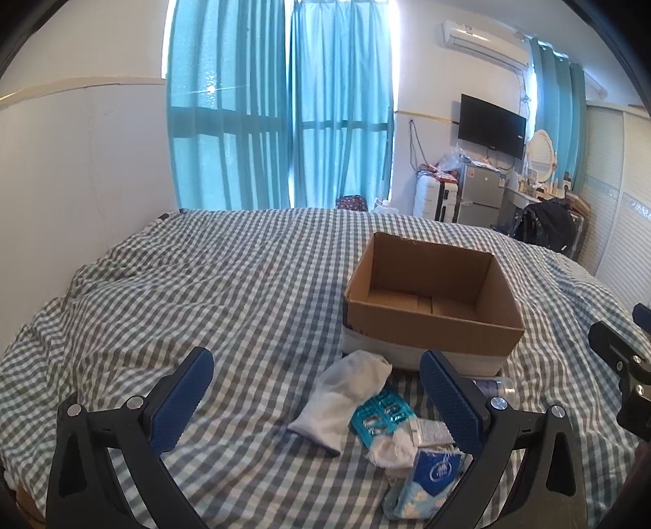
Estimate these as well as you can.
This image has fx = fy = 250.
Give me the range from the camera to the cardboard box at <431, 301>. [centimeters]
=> 40.9 cm
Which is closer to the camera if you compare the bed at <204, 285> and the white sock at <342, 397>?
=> the white sock
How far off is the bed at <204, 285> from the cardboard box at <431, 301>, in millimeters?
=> 410 mm
